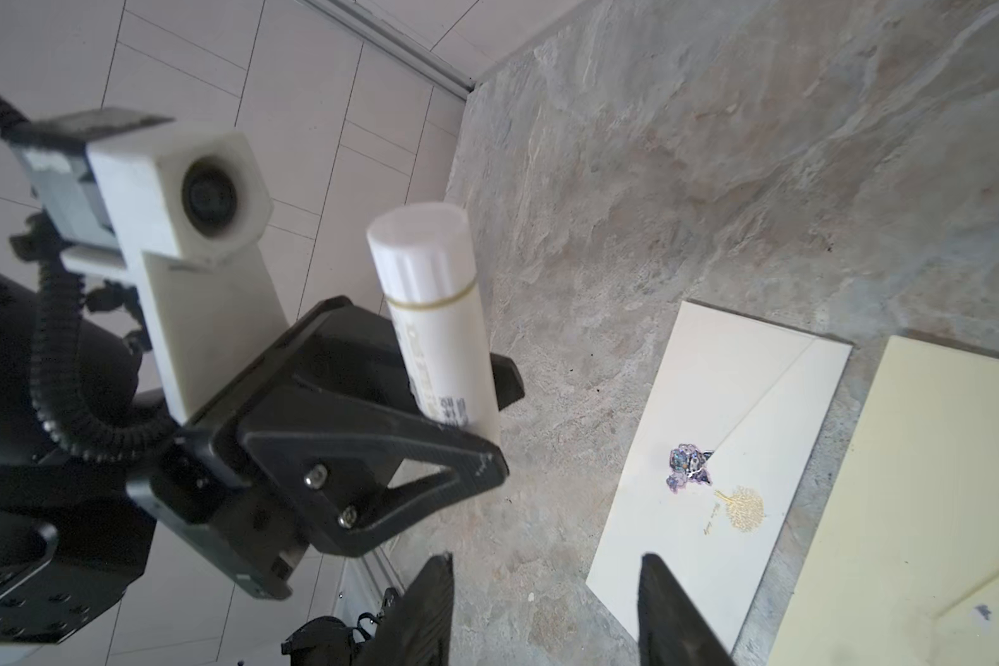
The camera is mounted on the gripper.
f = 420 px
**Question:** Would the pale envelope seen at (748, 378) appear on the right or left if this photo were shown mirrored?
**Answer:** Left.

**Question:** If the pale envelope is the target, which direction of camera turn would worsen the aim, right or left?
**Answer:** Left.

